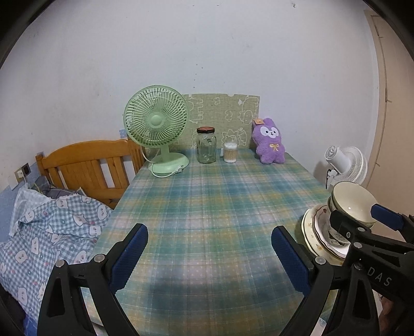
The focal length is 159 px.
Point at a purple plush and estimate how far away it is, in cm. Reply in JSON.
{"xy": [270, 142], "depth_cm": 61.9}
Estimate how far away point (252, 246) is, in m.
0.300
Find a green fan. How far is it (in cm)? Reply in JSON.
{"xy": [158, 129], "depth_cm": 46.1}
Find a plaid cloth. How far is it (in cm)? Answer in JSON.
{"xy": [207, 207], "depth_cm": 41.3}
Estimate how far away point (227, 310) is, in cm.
18.6
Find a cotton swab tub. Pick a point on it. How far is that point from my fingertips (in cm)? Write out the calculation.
Where the fingertips would meet: at (208, 221), depth: about 13.1 cm
Cotton swab tub: at (230, 152), depth: about 62.8 cm
Forward = object depth - fingertip depth = 62.8 - 13.1 = 49.7 cm
Right of the fingertips: about 8.8 cm
Down from the fingertips: about -14.4 cm
Straight-line distance = sqrt(forward^2 + right^2 + down^2) = sqrt(49.7^2 + 8.8^2 + (-14.4)^2) = 52.5 cm
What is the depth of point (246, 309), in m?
0.185
